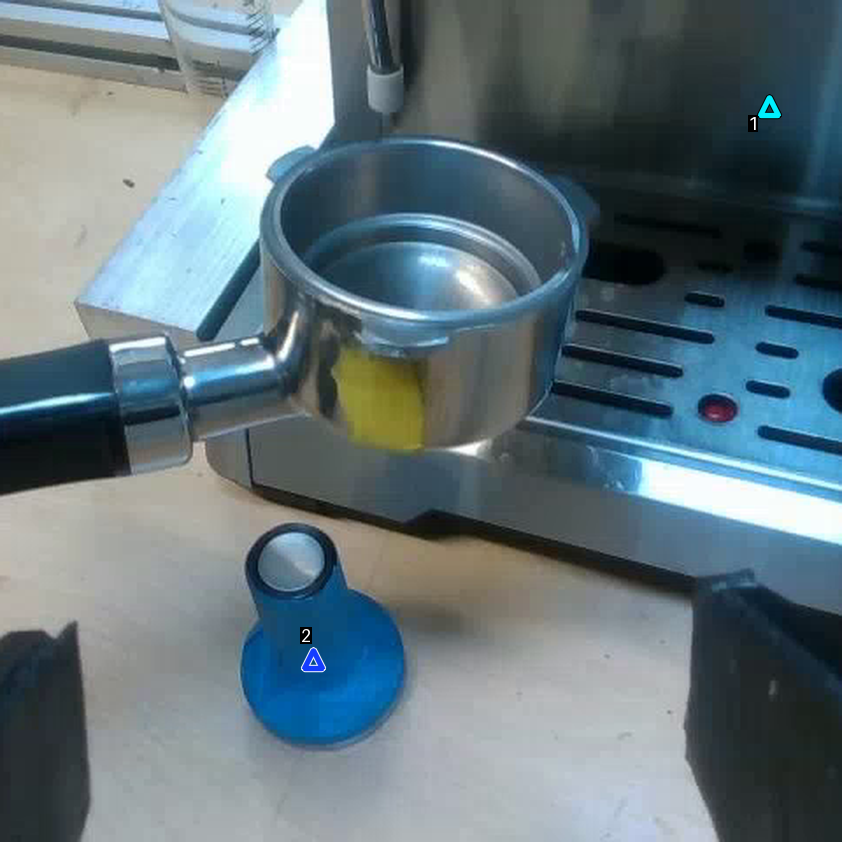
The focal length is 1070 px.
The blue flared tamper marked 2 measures 4.7 centimetres across.
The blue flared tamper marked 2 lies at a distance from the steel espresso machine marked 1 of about 22.1 centimetres.
